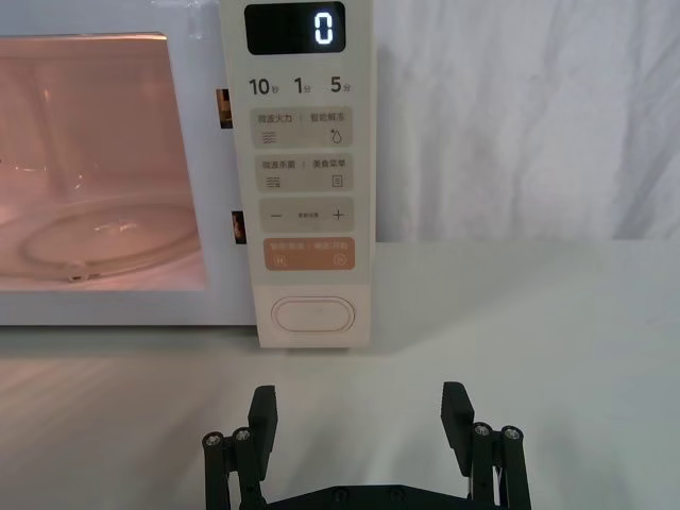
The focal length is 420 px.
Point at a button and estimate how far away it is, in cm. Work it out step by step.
Location: (293, 313)
Edges: (272, 315), (354, 315)
Size in pixels = 354 - 272 = 82 px
Real size ≈ 5.8 cm
Distance from the camera = focal length × real size / size in pixels = 420 × 5.8 / 82 = 29.7 cm
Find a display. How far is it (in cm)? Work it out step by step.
Location: (282, 29)
Edges: (247, 30), (344, 26)
Size in pixels = √((344 - 247)² + (30 - 26)²) = 97 px
Real size ≈ 5.2 cm
Distance from the camera = focal length × real size / size in pixels = 420 × 5.2 / 97 = 22.5 cm
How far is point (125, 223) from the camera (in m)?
0.448
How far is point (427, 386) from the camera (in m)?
0.288
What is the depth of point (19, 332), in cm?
35.0
